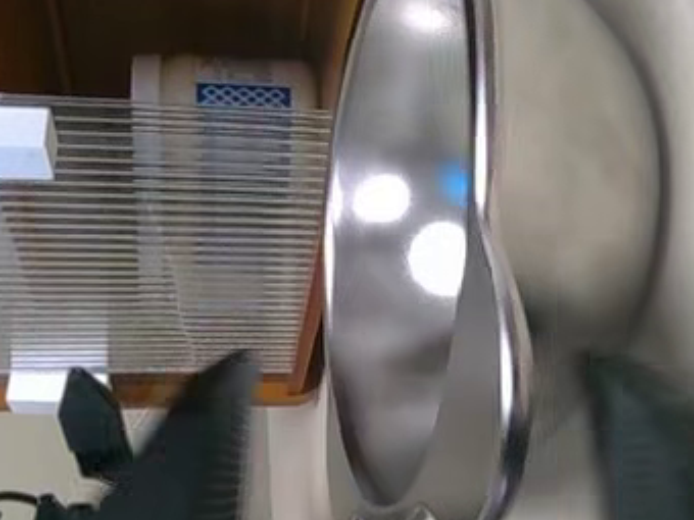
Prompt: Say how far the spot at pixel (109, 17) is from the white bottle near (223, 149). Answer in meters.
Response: They're about 0.196m apart.

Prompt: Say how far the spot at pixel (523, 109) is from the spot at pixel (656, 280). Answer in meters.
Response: They're about 0.044m apart.

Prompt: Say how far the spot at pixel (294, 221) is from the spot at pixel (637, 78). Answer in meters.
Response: They're about 0.242m apart.

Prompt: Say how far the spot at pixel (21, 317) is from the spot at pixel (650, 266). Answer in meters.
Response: They're about 0.364m apart.

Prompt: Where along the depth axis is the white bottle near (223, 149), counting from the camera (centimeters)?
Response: Its depth is about 33.8cm.

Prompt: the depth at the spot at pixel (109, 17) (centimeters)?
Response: It's 48.4cm away.

